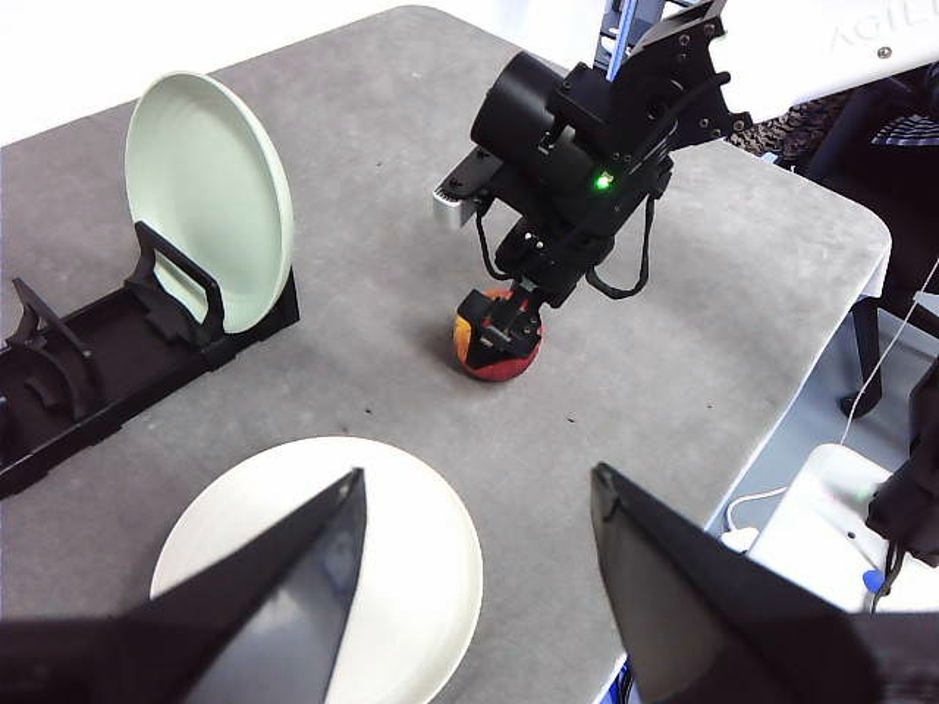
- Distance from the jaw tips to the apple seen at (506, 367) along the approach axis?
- 38.3 cm
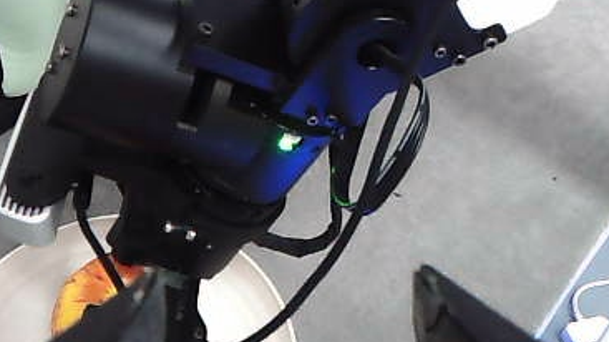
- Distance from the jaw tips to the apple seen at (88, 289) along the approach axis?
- 26.2 cm
